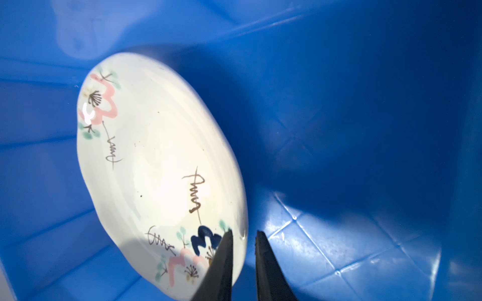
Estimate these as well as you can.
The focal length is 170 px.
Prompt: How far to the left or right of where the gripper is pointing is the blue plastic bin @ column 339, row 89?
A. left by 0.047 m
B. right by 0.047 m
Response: B. right by 0.047 m

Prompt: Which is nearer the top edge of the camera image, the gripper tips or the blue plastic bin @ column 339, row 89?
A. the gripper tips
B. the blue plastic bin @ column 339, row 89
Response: B. the blue plastic bin @ column 339, row 89

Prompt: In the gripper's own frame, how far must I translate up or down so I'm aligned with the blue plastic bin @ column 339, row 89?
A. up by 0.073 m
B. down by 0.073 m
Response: A. up by 0.073 m

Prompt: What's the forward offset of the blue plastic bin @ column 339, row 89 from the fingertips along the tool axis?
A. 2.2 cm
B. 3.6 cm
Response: A. 2.2 cm

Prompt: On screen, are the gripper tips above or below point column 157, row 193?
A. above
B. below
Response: B. below

